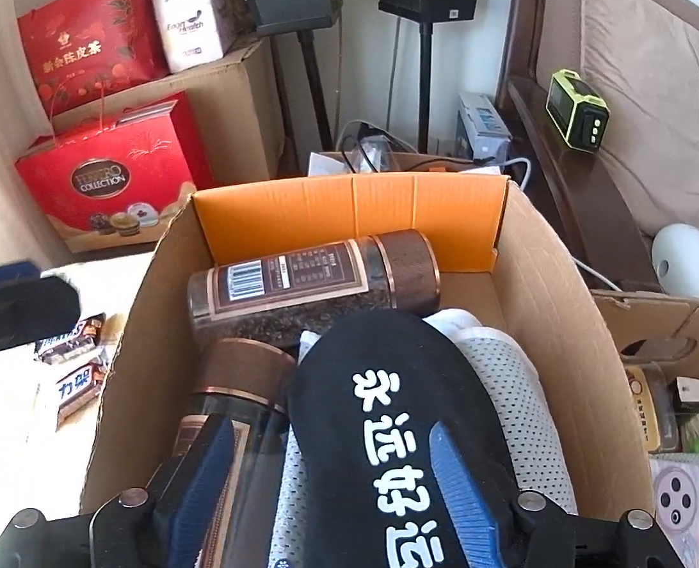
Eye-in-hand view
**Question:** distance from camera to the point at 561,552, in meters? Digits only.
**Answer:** 0.052

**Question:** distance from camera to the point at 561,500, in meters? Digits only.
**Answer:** 0.136

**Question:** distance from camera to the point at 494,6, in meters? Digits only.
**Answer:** 0.696

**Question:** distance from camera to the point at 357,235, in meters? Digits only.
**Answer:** 0.294

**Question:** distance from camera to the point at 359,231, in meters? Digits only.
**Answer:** 0.291

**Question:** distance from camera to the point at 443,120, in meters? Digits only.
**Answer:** 0.943

